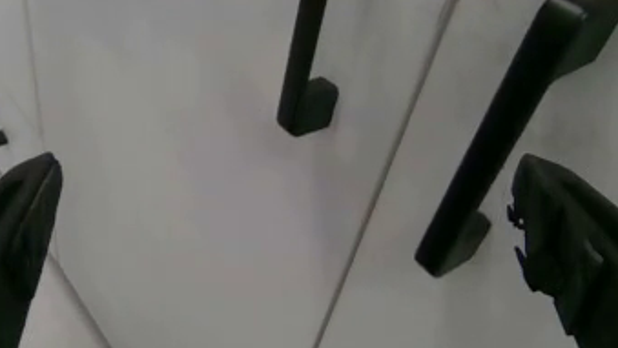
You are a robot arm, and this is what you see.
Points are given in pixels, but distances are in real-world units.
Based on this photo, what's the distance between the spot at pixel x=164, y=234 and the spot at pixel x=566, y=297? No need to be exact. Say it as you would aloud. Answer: Thirty-four centimetres.
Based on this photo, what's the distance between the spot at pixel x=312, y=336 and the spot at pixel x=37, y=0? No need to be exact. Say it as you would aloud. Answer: Thirty-six centimetres.
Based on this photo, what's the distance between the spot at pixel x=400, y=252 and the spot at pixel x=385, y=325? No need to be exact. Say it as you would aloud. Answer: Four centimetres.
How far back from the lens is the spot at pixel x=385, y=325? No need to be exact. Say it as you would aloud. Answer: Twenty-five centimetres.
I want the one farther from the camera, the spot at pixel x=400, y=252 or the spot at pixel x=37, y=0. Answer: The spot at pixel x=37, y=0.
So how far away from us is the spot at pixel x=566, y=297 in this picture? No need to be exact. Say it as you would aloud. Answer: Ten centimetres.
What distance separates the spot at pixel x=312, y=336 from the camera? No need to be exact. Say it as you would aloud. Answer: Thirty centimetres.
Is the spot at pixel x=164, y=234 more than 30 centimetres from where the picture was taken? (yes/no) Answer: Yes.
